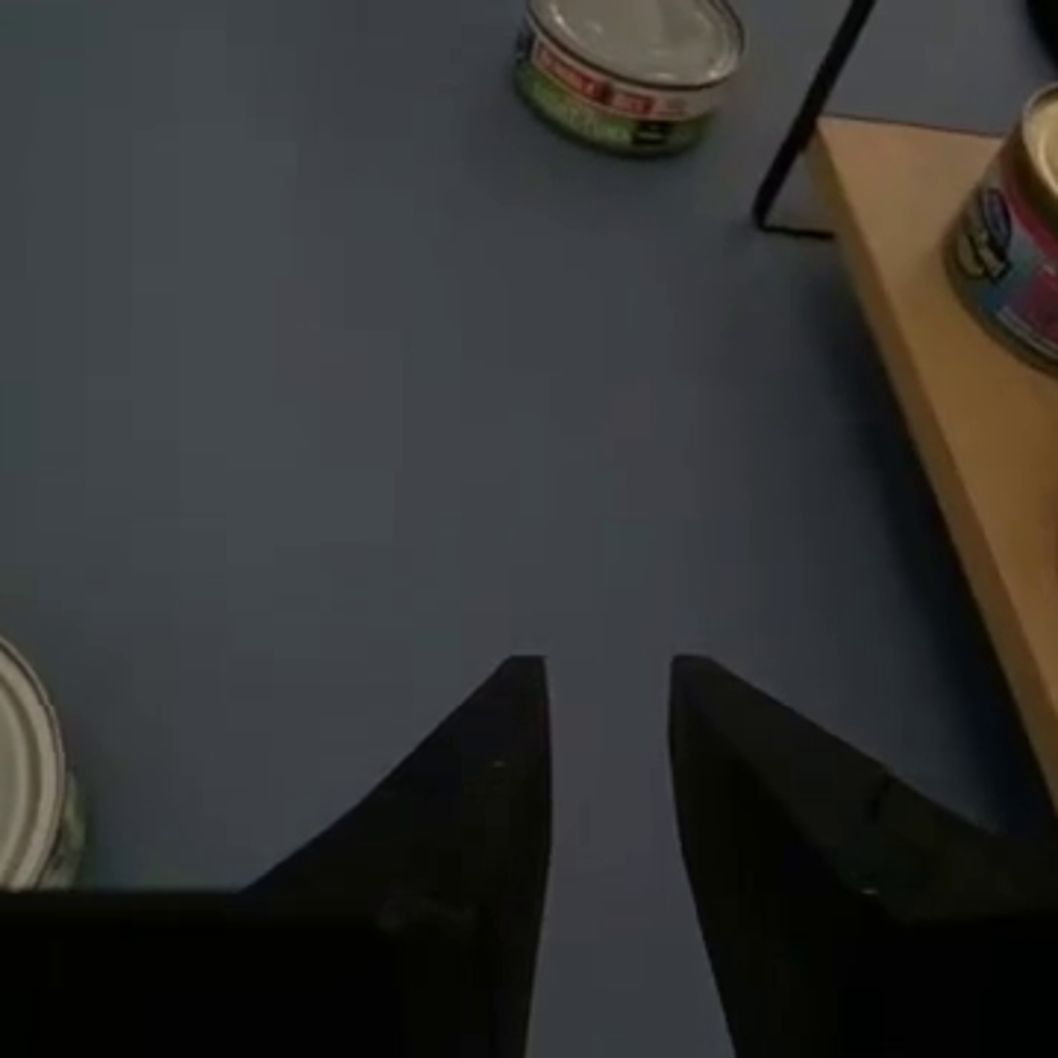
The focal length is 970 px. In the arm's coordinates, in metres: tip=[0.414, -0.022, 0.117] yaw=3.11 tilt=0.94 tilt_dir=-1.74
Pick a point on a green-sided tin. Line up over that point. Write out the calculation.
Green-sided tin: at (621, 63)
Where the gripper would land: (457, 915)
Error right in the picture: about 0.042 m
Error up in the picture: about 0.273 m
Picture right, in the arm's axes = (cos(yaw), sin(yaw)) = (cos(3.11), sin(3.11)) = (-1.000, 0.032)
Picture up, in the arm's axes = (-sin(yaw), cos(yaw)) = (-0.032, -1.000)
Move = error right * picture right + error up * picture up = 0.042 * (-1.000, 0.032) + 0.273 * (-0.032, -1.000) = (-0.051, -0.272) m
New position = tip + move = (0.414, -0.022) + (-0.051, -0.272) = (0.363, -0.294) m
Length of the move = sqrt((-0.051)^2 + (-0.272)^2) = 0.277 m
Lined up before the move (within 0.02 m)? 0.277 >= 0.02, so no
